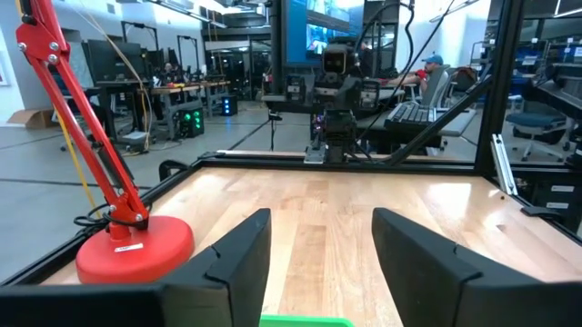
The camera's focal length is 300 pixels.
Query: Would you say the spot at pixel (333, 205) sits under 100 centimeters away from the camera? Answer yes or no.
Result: Yes
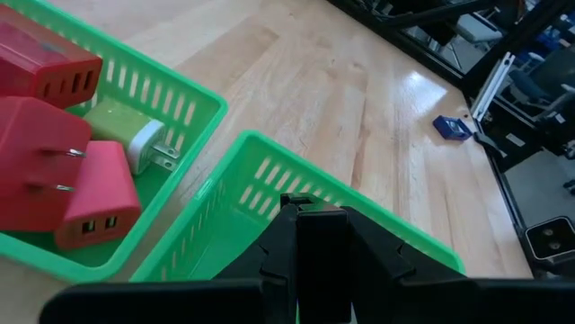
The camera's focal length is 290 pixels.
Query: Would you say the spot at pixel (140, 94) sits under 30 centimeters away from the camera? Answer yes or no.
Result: Yes
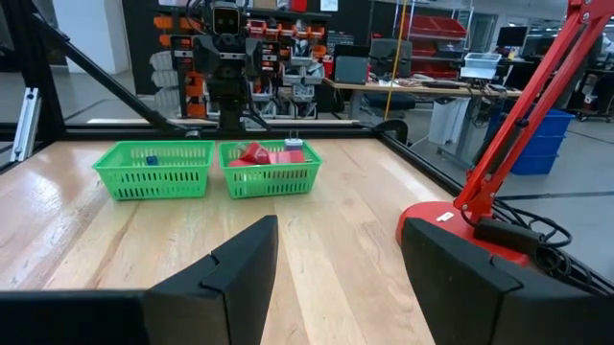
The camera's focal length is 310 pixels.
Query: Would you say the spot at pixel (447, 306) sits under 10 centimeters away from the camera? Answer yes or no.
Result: Yes
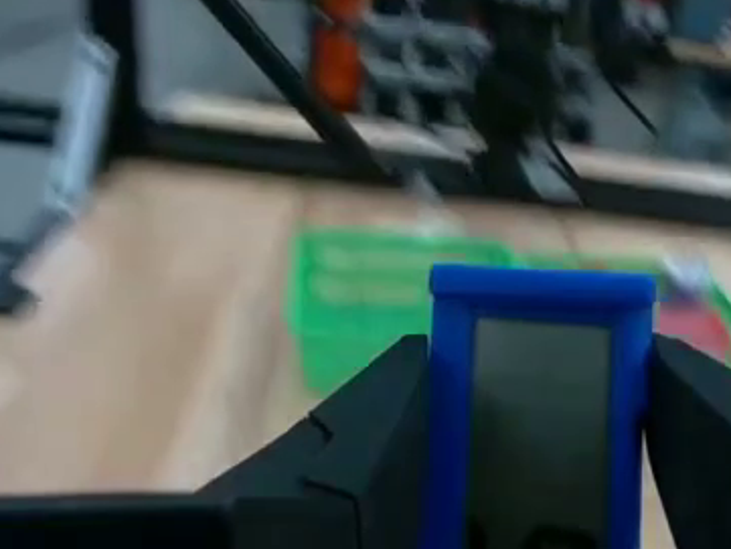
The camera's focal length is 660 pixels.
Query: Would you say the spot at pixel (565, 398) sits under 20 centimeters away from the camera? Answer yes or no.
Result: Yes
